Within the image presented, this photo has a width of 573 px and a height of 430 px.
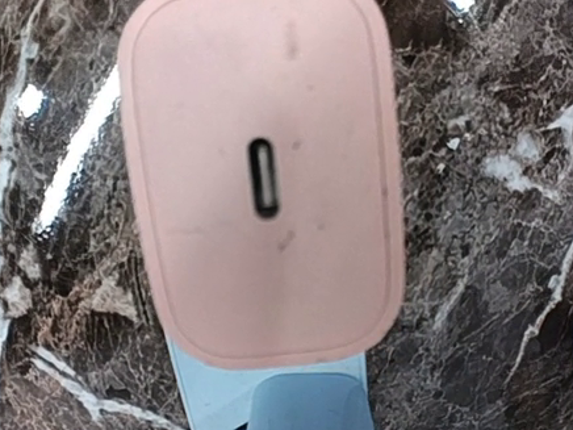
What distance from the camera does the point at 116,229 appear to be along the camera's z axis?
117mm

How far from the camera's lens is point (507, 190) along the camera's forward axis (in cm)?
11.4

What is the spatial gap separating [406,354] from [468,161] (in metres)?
0.06

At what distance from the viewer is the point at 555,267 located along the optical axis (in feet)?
0.39

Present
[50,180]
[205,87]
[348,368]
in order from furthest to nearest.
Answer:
[50,180], [348,368], [205,87]

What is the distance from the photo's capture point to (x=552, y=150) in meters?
0.11

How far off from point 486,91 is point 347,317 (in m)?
0.09

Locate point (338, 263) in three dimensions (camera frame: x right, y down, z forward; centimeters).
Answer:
(0.5, 0.5, 4.5)

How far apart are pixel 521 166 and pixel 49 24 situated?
0.14 m

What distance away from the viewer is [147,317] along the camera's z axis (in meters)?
0.12

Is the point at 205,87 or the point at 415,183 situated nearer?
the point at 205,87

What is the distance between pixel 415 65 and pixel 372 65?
0.07 m

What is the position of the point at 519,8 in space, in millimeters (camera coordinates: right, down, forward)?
(62, -57, 102)

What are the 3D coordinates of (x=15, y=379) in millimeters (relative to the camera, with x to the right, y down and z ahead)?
(-95, 55, 129)

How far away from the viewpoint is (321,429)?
0.248 ft

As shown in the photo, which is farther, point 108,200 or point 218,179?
point 108,200

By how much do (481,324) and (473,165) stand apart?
48mm

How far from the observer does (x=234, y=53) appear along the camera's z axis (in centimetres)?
4.1

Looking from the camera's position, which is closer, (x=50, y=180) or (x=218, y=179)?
(x=218, y=179)

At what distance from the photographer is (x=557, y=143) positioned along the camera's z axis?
110mm

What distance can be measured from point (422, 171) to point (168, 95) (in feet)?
0.28

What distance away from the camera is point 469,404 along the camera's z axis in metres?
0.13

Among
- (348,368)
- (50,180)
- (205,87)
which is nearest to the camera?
(205,87)
